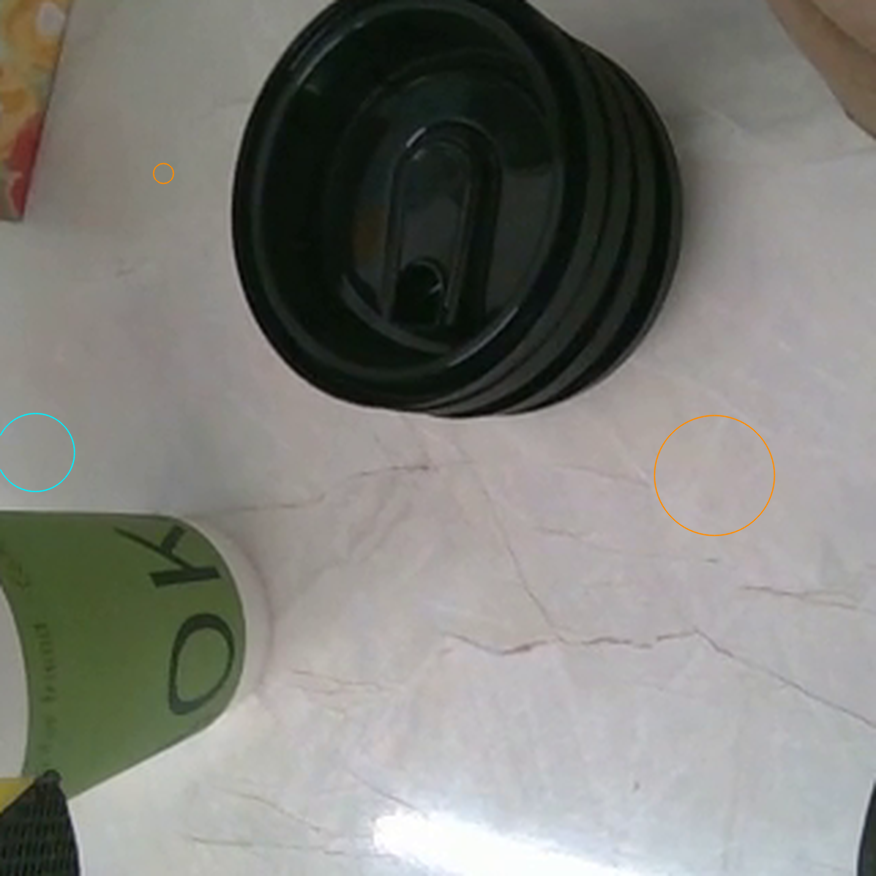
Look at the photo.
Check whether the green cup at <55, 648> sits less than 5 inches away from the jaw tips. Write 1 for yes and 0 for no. 0
